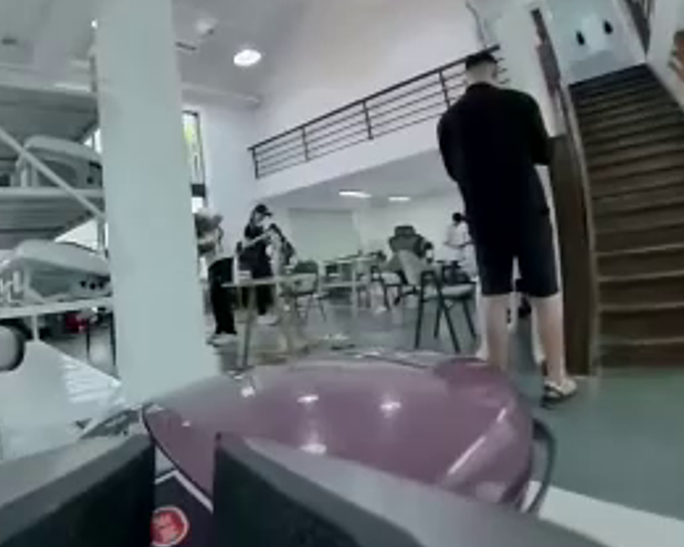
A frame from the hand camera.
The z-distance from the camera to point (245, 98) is 7.82 meters.
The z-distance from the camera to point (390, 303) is 6.07 meters.
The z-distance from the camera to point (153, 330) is 1.21 meters.
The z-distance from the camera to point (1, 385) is 1.39 meters.
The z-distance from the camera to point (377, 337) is 4.00 meters.
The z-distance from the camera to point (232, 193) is 7.83 meters.
